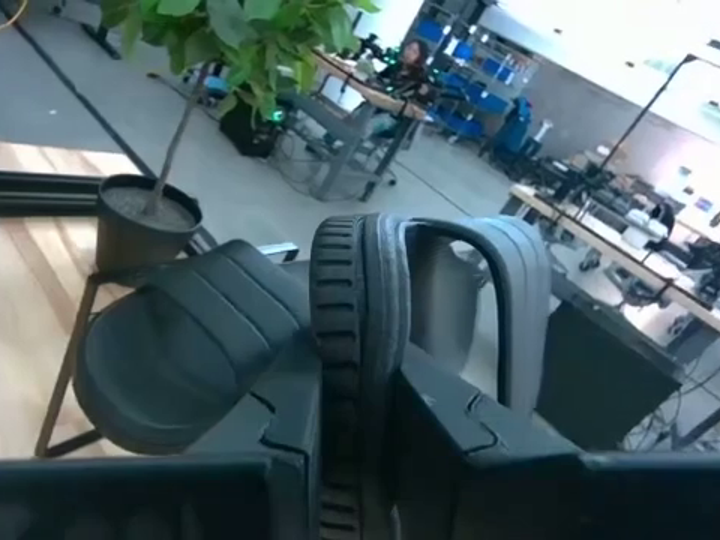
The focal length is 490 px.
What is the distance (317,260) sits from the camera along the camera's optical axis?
0.096 metres

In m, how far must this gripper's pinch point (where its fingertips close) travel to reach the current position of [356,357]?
0.022

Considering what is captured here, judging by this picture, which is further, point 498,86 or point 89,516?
point 498,86

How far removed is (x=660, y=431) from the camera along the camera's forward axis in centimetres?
279.8

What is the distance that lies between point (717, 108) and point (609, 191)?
1404 millimetres

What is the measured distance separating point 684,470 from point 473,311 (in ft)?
0.375

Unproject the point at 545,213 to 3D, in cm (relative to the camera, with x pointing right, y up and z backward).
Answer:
(102.6, 31.5, -282.8)

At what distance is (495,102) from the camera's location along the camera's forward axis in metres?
4.767

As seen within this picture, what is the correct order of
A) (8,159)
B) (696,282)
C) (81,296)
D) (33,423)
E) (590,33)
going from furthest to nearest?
1. (590,33)
2. (696,282)
3. (8,159)
4. (81,296)
5. (33,423)

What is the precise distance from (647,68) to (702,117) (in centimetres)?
65.6

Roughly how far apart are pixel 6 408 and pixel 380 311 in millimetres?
414

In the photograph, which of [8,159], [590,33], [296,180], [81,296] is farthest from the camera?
[590,33]

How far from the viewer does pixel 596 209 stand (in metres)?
2.986

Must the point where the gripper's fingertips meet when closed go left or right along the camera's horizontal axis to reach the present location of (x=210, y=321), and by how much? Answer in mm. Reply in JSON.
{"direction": "left", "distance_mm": 86}

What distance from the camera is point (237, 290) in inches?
11.80

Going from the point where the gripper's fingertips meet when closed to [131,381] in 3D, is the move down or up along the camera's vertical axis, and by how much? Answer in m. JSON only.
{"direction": "down", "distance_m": 0.039}

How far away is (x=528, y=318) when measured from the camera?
0.487 ft

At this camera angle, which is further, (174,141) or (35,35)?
(35,35)

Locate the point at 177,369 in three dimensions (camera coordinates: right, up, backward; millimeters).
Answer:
(-98, -53, -254)

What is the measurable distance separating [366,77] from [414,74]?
0.341 metres

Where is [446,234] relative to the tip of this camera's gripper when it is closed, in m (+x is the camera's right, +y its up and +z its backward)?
(0.023, 0.027, -0.026)

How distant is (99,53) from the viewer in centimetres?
384.6

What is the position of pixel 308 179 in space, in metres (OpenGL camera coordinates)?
(-0.392, 0.678, -3.634)

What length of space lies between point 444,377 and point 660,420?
129.06 inches

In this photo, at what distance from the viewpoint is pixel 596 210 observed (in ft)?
9.796

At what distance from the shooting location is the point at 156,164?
107.74 inches

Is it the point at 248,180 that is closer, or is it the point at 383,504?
the point at 383,504
